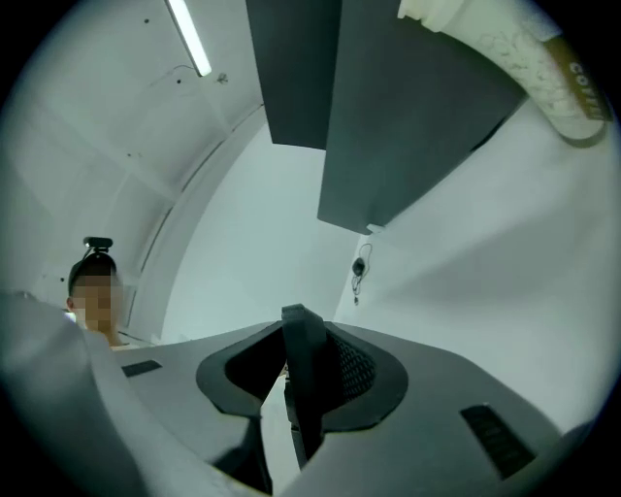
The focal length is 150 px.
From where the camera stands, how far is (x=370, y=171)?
0.939 feet

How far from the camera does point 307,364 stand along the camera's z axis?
2.87 inches

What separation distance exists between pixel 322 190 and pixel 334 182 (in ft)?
0.196

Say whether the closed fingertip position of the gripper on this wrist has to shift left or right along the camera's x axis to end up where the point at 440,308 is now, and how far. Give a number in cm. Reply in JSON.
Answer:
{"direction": "right", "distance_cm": 20.2}

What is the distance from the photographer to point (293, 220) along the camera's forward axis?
152.1 centimetres

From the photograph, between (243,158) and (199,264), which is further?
(243,158)

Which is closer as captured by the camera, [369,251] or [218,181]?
[369,251]

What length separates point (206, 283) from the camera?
1409mm

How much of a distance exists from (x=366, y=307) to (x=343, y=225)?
0.333 metres

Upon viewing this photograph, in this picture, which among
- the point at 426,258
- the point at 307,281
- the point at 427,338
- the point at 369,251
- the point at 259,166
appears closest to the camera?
the point at 427,338

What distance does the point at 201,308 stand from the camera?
53.03 inches

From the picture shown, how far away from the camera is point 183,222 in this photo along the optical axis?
66.80 inches

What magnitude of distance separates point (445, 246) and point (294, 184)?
1.693 m

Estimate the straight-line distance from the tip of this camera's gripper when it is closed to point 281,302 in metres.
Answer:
1.326

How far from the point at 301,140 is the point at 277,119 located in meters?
0.097

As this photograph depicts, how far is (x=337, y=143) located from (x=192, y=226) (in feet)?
7.026

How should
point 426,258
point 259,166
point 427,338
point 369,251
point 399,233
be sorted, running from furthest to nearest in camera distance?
point 259,166
point 369,251
point 399,233
point 426,258
point 427,338

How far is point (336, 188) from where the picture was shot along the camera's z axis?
38.6 centimetres

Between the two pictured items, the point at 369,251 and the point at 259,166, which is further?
the point at 259,166

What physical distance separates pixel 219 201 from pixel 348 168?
6.244ft

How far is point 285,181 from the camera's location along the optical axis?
5.519 ft

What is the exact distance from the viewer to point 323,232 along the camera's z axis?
146.4cm

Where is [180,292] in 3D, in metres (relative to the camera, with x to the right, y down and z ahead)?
(-1.556, 0.534, 1.413)

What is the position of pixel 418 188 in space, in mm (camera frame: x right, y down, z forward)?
(250, -137, 275)

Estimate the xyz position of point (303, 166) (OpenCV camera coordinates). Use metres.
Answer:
(-0.073, -1.051, 1.730)

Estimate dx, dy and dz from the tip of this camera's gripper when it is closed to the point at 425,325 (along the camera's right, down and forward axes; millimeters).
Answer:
(192, 69, 75)

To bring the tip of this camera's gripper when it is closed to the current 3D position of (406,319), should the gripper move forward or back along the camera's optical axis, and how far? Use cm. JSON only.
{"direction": "forward", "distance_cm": 12.6}
